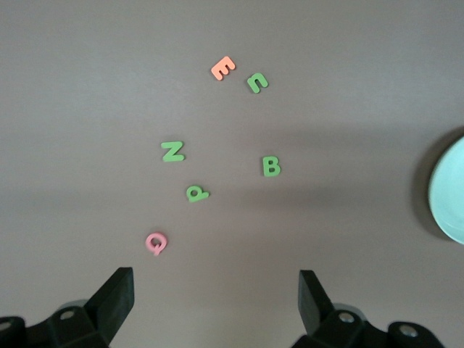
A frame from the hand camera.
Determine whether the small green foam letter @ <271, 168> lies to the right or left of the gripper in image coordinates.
Right.
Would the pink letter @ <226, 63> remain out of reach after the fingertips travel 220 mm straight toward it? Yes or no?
Yes.
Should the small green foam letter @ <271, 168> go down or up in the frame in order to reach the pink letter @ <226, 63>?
Up.
